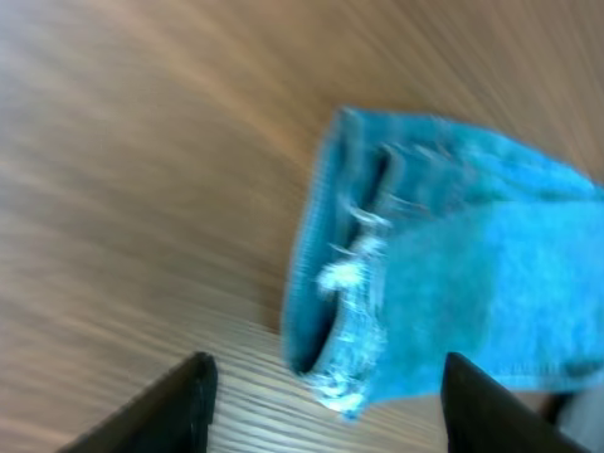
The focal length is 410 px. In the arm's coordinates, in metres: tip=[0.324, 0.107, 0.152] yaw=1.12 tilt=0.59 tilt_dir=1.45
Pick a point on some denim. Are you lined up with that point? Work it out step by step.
Denim: at (459, 246)
Where the gripper would land: (172, 216)
Gap right in the picture ≈ 0.211 m
Gap up in the picture ≈ -0.045 m
Picture right, in the arm's axes = (cos(yaw), sin(yaw)) = (cos(1.12), sin(1.12)) = (0.436, 0.900)
Picture up, in the arm's axes = (-sin(yaw), cos(yaw)) = (-0.900, 0.436)
Move = gap right × picture right + gap up × picture up = 0.211 × (0.436, 0.900) + (-0.045) × (-0.900, 0.436) = (0.132, 0.170) m
Target = tip + move = (0.324, 0.107) + (0.132, 0.170) = (0.456, 0.277) m
Distance to move = √(0.132² + 0.170²) = 0.215 m
Lined up (within 0.02 m)? 0.215 ≥ 0.02, so no
